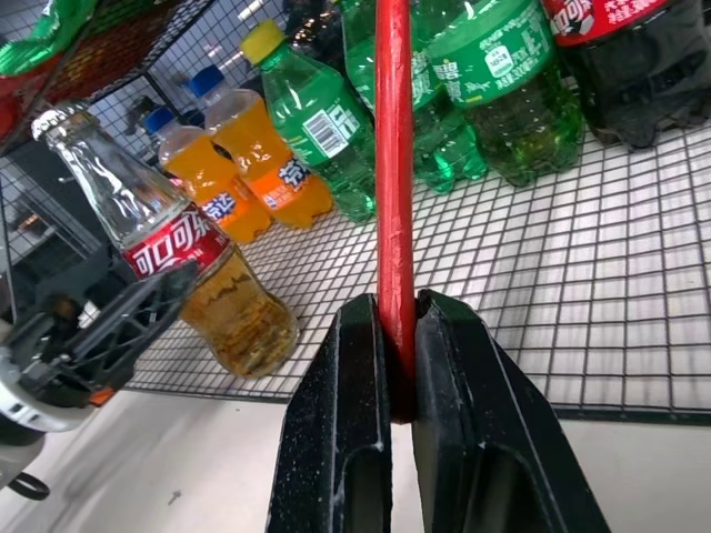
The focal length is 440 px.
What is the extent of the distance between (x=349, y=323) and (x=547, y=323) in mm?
137

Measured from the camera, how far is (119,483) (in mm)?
278

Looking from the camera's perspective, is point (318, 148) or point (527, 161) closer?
point (527, 161)

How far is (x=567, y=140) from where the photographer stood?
9.91 inches

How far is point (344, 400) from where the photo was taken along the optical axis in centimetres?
6.4

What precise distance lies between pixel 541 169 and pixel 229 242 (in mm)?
194

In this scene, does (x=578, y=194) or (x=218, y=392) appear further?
(x=218, y=392)

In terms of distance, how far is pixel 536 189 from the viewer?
0.887 ft

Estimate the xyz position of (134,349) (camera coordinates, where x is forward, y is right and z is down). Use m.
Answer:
(0.222, -0.111, 0.044)

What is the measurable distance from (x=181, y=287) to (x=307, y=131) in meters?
0.14

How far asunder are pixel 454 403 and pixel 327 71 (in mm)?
295

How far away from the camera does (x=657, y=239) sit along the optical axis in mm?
188

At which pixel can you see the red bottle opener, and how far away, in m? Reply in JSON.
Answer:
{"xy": [393, 167], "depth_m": 0.085}

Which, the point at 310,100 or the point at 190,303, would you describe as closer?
the point at 190,303

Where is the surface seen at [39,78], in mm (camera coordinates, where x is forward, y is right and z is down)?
(259, -187, -111)

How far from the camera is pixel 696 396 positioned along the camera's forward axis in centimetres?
13.4

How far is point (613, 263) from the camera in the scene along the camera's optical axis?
0.19 metres

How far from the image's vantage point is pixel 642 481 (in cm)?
12.5
